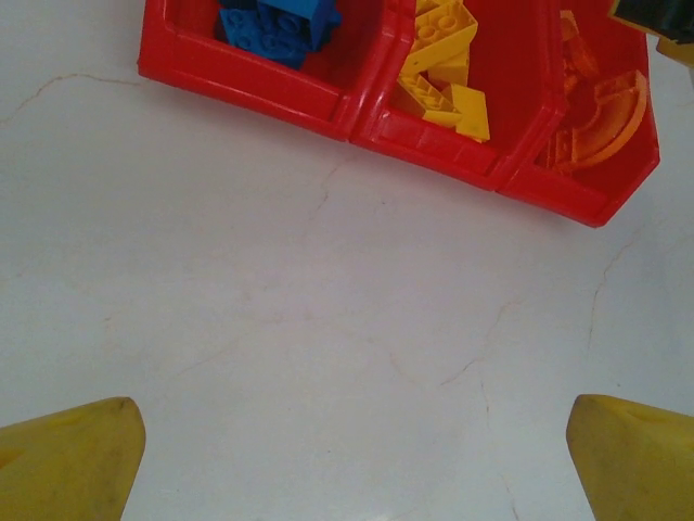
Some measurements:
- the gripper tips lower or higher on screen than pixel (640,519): higher
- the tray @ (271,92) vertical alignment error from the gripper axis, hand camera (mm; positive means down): -53
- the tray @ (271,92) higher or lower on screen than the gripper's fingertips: higher
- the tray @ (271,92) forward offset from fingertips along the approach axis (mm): 183
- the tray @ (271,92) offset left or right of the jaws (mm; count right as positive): -45
